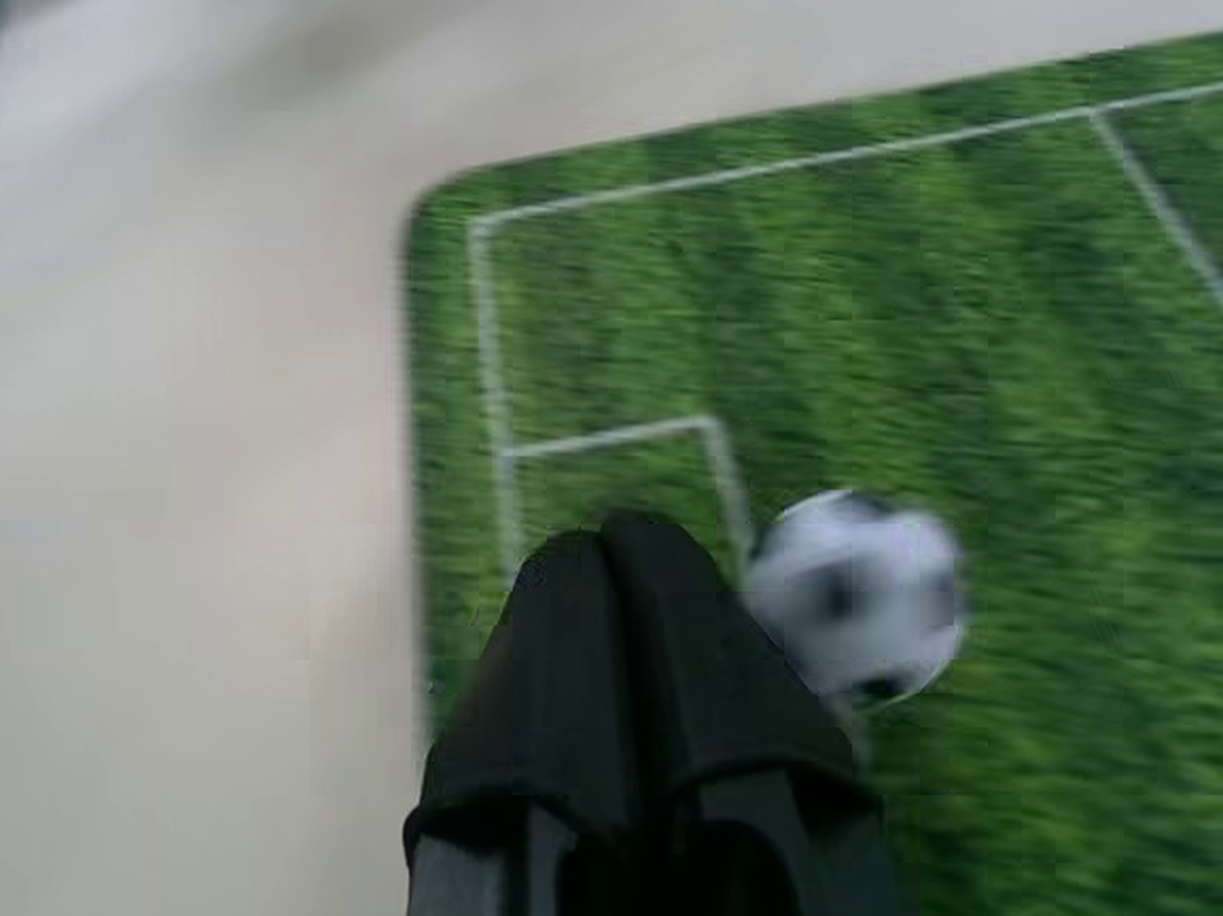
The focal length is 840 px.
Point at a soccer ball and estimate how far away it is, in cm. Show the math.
Location: (851, 579)
Edges: (799, 504), (929, 679)
Apparent size = √((929 - 799)² + (679 - 504)²) = 218 px
True size ≈ 2.2 cm
Depth = focal length × true size / apparent size = 840 × 2.2 / 218 = 8.5 cm
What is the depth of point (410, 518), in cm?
11.6
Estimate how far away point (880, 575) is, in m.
0.08
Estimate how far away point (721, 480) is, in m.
0.11
